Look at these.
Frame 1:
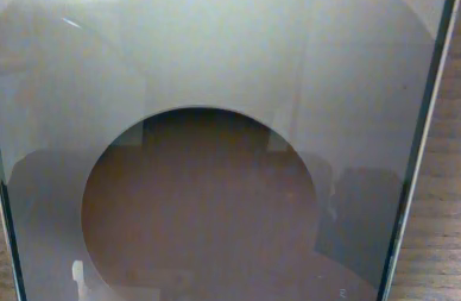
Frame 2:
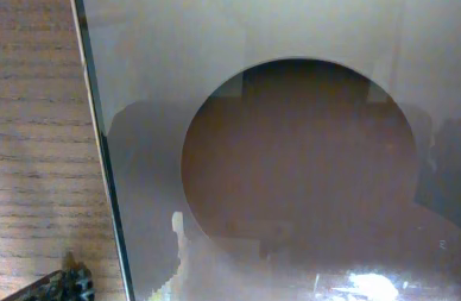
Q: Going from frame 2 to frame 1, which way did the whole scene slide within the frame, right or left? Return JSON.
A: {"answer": "left"}
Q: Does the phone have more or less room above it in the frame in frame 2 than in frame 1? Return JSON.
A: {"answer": "less"}
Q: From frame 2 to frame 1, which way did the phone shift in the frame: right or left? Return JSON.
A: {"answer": "left"}
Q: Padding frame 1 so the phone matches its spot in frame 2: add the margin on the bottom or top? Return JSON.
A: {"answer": "bottom"}
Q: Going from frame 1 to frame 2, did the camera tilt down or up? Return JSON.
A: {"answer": "down"}
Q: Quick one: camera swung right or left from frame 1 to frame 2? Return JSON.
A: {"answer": "left"}
